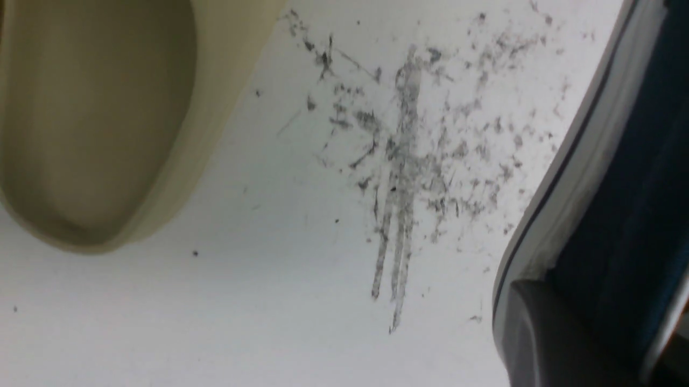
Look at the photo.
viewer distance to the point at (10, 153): 22.7 cm.
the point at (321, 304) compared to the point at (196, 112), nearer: The point at (196, 112).
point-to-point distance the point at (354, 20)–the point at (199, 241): 14.4 cm.
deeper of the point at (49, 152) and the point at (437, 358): The point at (437, 358).
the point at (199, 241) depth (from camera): 26.8 cm.
